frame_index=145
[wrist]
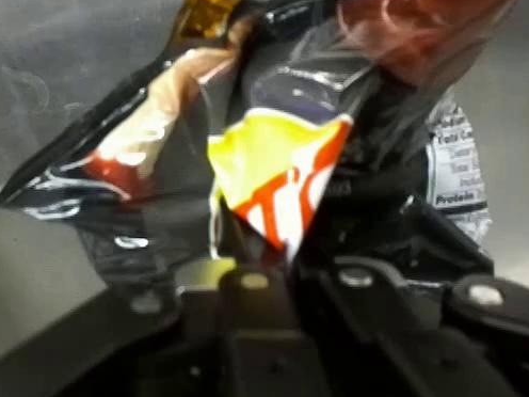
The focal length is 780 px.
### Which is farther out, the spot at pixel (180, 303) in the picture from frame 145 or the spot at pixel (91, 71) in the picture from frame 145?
Of the spot at pixel (180, 303) in the picture from frame 145 and the spot at pixel (91, 71) in the picture from frame 145, the more remote from the camera is the spot at pixel (91, 71) in the picture from frame 145.

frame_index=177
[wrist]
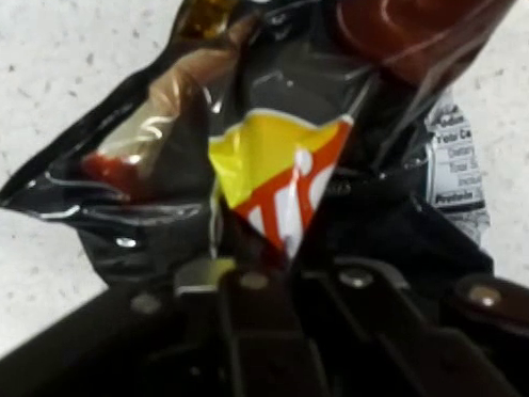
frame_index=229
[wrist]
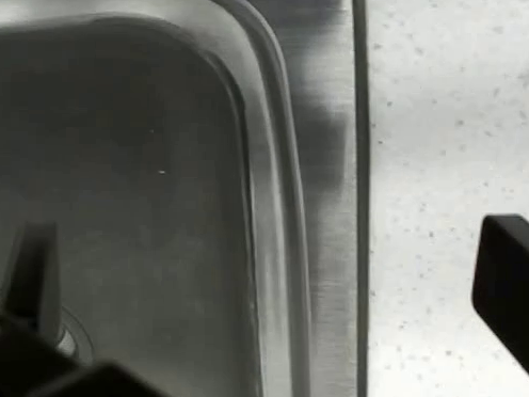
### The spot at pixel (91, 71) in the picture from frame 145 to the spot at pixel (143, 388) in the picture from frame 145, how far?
As the crow flies, the spot at pixel (91, 71) in the picture from frame 145 to the spot at pixel (143, 388) in the picture from frame 145 is 11.4 in.

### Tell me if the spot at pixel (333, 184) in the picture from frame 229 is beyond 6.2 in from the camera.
Yes.

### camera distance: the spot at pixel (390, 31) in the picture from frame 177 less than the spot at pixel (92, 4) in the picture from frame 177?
Yes.

